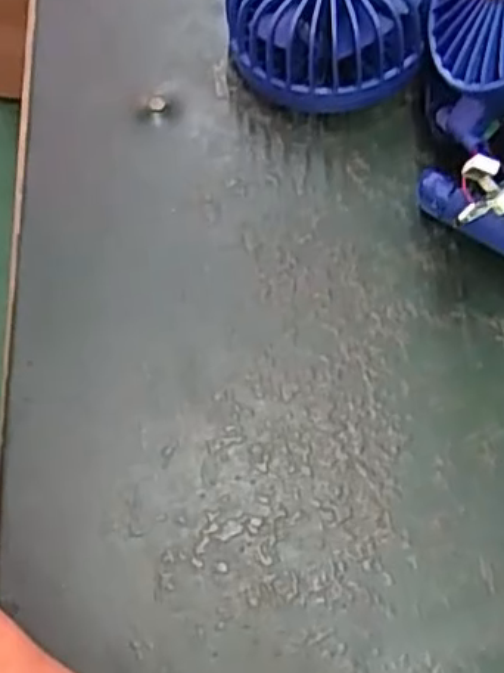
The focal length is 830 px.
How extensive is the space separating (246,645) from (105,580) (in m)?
0.056

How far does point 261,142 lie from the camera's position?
0.363 meters

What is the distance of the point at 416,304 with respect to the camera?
336 millimetres

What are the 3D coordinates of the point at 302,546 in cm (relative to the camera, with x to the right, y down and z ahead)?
(1.8, 7.7, 30.2)

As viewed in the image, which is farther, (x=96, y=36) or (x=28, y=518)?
(x=96, y=36)

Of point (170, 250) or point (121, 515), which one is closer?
point (121, 515)

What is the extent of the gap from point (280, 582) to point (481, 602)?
0.072 meters

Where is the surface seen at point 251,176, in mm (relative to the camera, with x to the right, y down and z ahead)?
(-1, -66, 354)

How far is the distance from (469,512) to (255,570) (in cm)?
8.3

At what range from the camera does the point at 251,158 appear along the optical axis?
358 mm

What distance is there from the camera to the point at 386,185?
35.8cm

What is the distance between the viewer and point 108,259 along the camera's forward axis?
0.340 metres

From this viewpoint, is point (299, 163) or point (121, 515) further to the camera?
point (299, 163)

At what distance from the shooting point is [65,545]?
0.298 metres

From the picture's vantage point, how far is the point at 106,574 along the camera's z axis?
29.6 cm

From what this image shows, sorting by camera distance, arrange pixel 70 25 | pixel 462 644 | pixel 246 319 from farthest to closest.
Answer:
pixel 70 25 → pixel 246 319 → pixel 462 644

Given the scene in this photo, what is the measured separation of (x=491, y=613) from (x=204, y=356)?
5.58 inches

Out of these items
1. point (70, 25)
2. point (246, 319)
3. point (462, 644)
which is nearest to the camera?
point (462, 644)

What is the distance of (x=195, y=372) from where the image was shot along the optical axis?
12.71 inches

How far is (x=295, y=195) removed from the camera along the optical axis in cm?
35.5

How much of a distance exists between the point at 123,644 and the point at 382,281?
0.561 feet

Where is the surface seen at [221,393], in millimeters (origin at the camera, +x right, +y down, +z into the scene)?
(-12, 22, 320)

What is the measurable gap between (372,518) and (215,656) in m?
0.075
